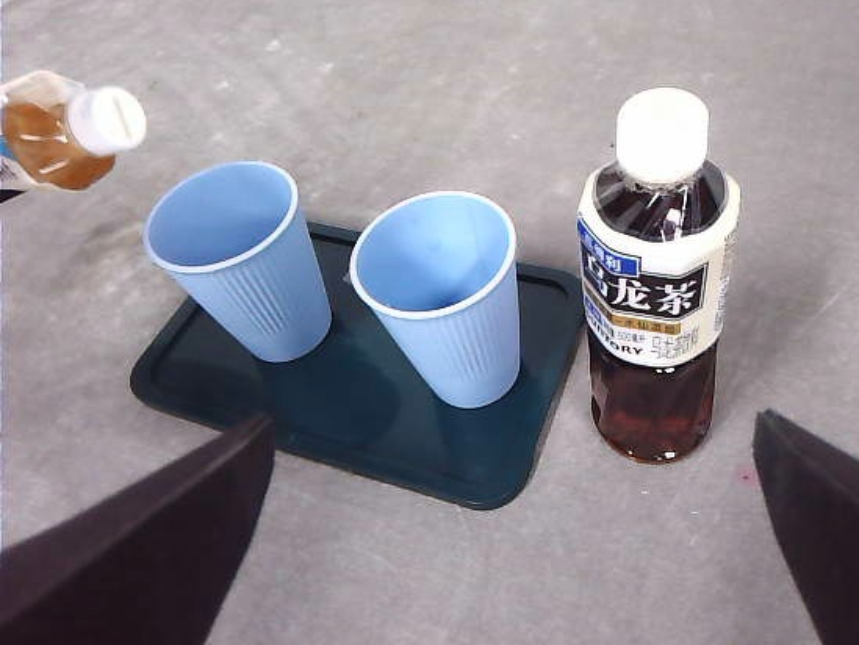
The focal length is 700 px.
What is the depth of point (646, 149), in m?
0.23
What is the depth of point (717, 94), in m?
0.56
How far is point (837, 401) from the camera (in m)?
0.39
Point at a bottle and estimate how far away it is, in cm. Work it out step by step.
Location: (659, 210)
Edge pixels: (582, 264), (726, 284)
Apparent span = √((726 - 582)² + (284 - 264)²) = 145 px
Real span ≈ 5.5 cm
Depth = focal length · real span / apparent span = 700 · 5.5 / 145 = 26.6 cm
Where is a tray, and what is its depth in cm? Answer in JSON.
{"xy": [352, 409], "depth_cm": 41.4}
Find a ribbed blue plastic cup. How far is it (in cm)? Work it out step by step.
Location: (227, 234)
Edge pixels: (207, 170), (261, 359)
Apparent span = √((261 - 207)² + (359 - 170)²) = 197 px
Real span ≈ 11.8 cm
Depth = focal length · real span / apparent span = 700 · 11.8 / 197 = 41.9 cm
